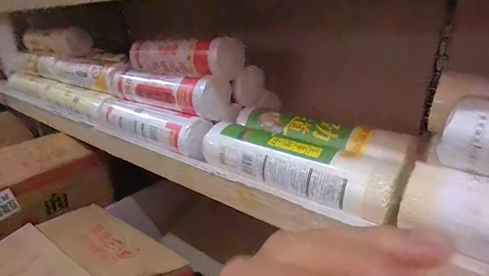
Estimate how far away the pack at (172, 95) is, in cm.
54.4
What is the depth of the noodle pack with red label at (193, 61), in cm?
54.1
